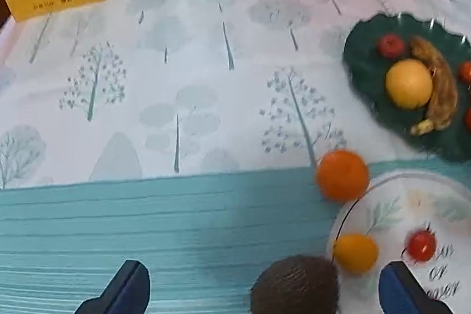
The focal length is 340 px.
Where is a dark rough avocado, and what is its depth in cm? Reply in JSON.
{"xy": [294, 297], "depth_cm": 20.5}
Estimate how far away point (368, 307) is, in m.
0.26
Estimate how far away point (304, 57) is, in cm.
38.9
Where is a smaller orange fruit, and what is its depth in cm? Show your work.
Position in the image: (343, 176)
Edges: (316, 169), (368, 182)
Span in the image = √((368 - 316)² + (182 - 169)²) = 54 px
Real span ≈ 4.7 cm
Distance = focal length · real span / span in the image = 340 · 4.7 / 54 = 29.6 cm
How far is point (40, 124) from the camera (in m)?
0.33
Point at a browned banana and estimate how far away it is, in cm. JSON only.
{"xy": [445, 96], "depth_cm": 32.6}
